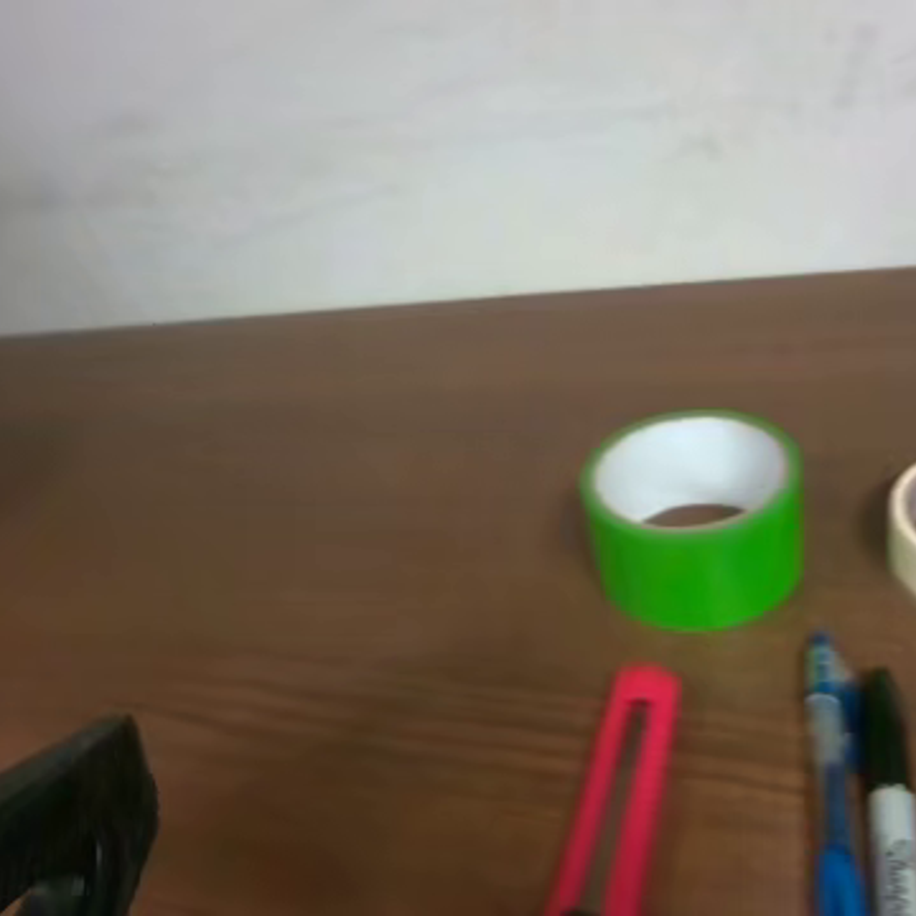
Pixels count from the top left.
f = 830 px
open gripper how much for the green-edged tape roll @ [698, 576] (cm)? Digits only.
8.2
Estimate the camera's range to the green-edged tape roll @ [698, 576]. Use cm. Digits only.
32.0
